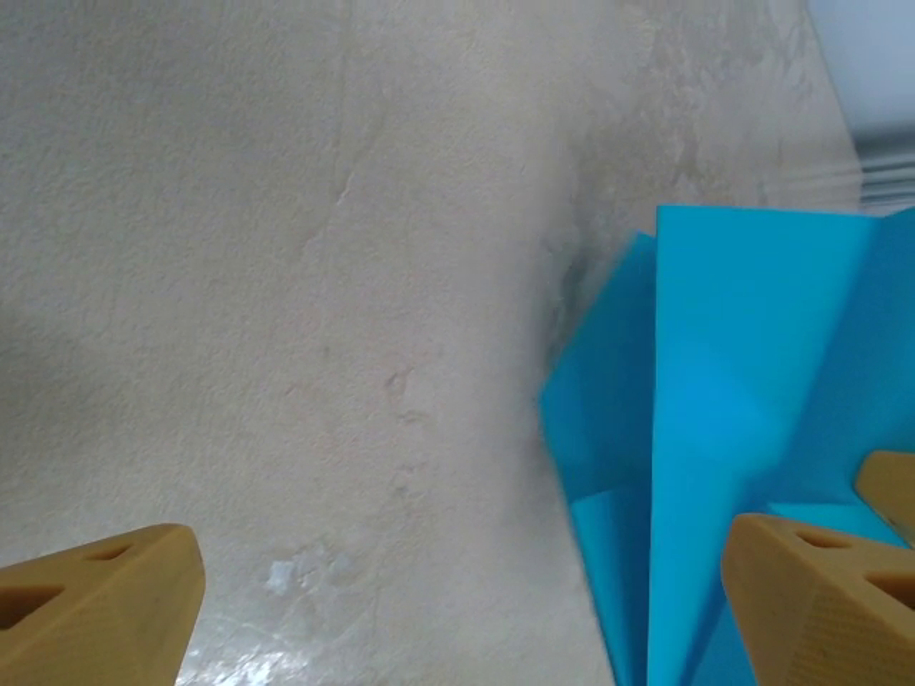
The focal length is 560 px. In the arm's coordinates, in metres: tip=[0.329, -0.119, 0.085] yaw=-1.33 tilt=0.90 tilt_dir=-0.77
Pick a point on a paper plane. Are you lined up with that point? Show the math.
Paper plane: pixel (742, 372)
Spot straight below the gripper: (255, 467)
Offset right in the picture ≈ 0.138 m
Offset up in the picture ≈ 0.022 m
Picture right, in the arm's axes = (cos(yaw), sin(yaw)) = (cos(-1.33), sin(-1.33)) = (0.238, -0.971)
Picture up, in the arm's axes = (-sin(yaw), cos(yaw)) = (0.971, 0.238)
Move = offset right * picture right + offset up * picture up = 0.138 * (0.238, -0.971) + 0.022 * (0.971, 0.238) = (0.054, -0.129) m
Goal = tip + move = (0.329, -0.119) + (0.054, -0.129) = (0.383, -0.248) m
Distance to move = sqrt(0.054^2 + (-0.129)^2) = 0.140 m
Lined up (within 0.02 m)? 0.140 >= 0.02, so no
